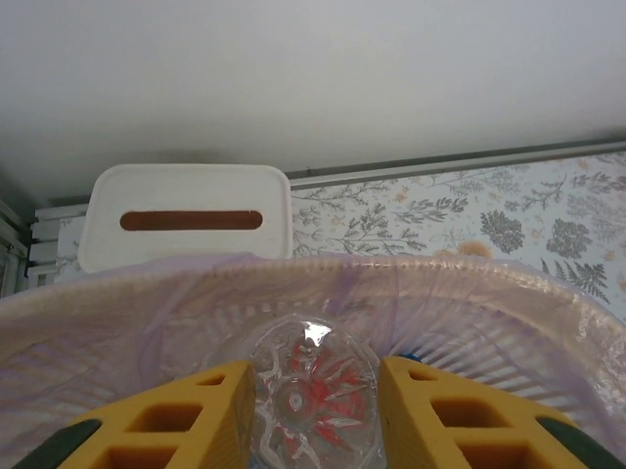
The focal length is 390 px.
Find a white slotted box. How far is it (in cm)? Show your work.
Pixel: (187, 220)
Opposite edges: (86, 219), (289, 205)
Size in pixels = √((289 - 86)² + (219 - 205)²) = 203 px
Physical size ≈ 18.9 cm
Depth = focal length × physical size / size in pixels = 390 × 18.9 / 203 = 36.3 cm
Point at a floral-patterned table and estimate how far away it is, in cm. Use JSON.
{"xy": [469, 209], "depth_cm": 51.0}
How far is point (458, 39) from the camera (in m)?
0.410
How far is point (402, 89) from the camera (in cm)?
45.7
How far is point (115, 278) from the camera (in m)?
0.116
